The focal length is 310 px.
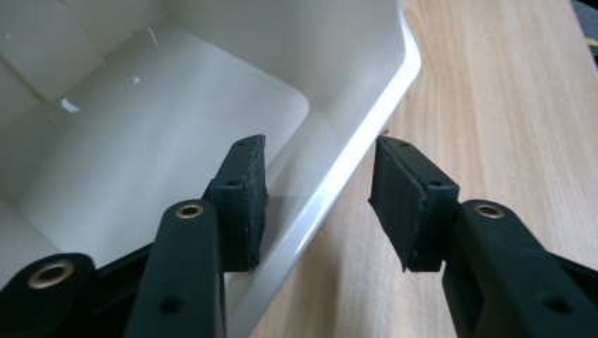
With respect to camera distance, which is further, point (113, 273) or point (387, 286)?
point (387, 286)

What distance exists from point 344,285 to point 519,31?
209 millimetres

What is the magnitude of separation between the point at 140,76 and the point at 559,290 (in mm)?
202

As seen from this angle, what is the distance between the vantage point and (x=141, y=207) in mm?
141

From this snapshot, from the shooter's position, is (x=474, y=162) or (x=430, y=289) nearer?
(x=430, y=289)

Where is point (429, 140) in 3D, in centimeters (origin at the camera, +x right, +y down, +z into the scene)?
(7.0, -1.6, 16.5)

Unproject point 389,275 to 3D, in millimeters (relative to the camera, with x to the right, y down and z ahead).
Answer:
(40, 46, 133)

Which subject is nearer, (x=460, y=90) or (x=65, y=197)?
(x=65, y=197)

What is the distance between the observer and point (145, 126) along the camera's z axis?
0.544ft

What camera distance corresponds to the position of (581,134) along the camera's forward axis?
0.172 metres

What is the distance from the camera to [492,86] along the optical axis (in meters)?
0.184

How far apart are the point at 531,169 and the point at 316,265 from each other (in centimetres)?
12.5

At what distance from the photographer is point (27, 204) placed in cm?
13.8

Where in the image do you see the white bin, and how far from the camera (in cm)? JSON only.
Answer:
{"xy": [175, 148], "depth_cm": 16.1}

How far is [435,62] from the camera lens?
0.626 ft

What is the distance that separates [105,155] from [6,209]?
0.147 feet

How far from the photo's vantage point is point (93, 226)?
135 mm

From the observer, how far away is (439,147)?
0.163 meters
